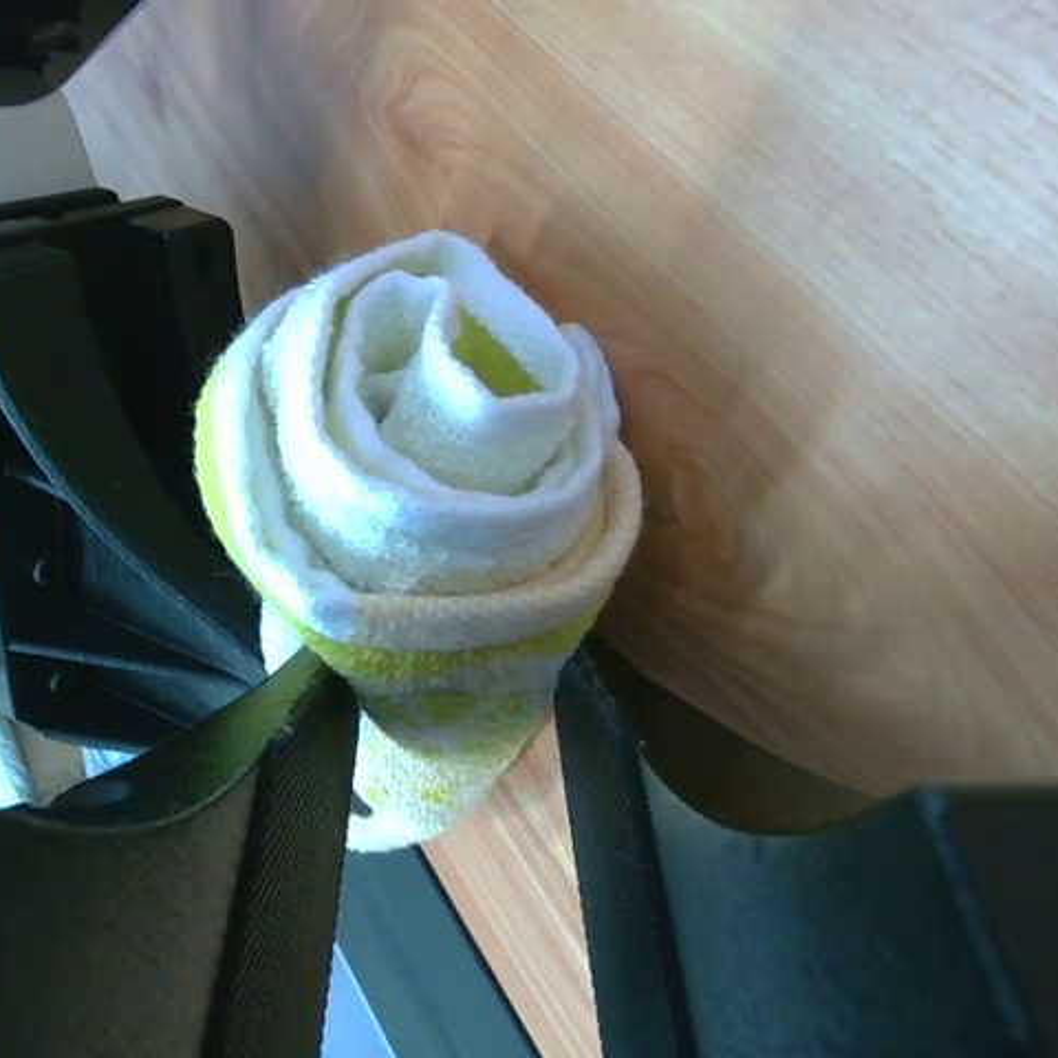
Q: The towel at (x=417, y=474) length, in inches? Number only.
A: 3.0
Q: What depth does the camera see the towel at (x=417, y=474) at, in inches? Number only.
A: 3.9
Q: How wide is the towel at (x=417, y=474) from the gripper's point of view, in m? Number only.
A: 0.052
